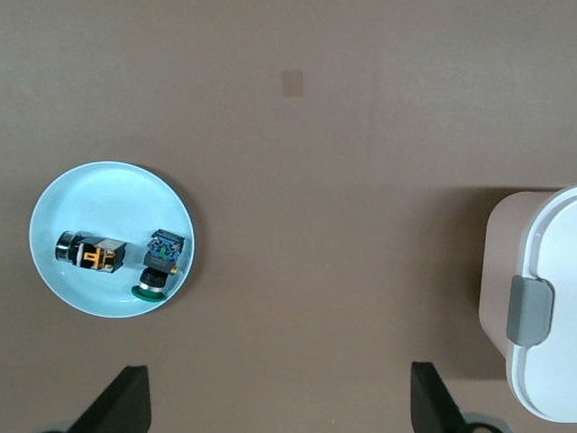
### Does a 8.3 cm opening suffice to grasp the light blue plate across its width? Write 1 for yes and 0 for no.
0

